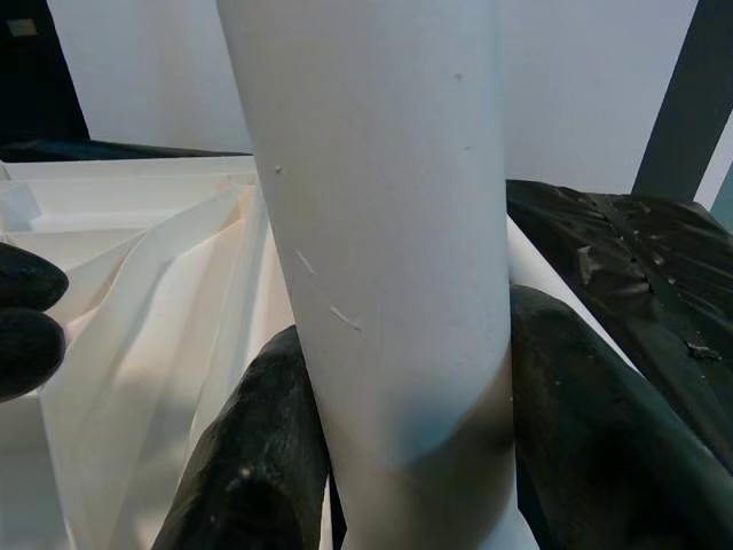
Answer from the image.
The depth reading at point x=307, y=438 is 6.9 cm.
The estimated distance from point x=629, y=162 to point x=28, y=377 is 61.9 cm.
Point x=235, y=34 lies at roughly 5.8 cm from the camera.
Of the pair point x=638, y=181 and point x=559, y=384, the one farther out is point x=638, y=181.
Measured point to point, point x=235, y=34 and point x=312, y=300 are 3.6 cm apart.
